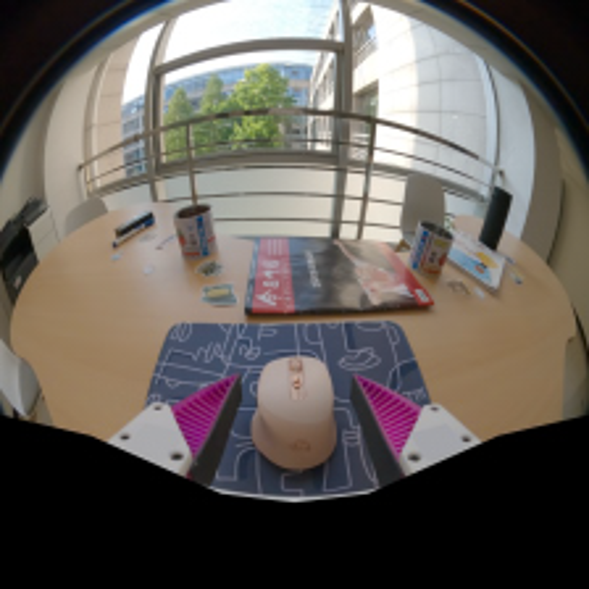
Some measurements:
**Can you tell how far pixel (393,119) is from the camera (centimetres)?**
Approx. 125 cm

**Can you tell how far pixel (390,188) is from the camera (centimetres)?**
Approx. 154 cm

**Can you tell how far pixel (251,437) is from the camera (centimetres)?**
Approx. 17 cm

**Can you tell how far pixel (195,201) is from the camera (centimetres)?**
Approx. 158 cm

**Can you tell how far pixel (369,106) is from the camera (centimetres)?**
Approx. 117 cm

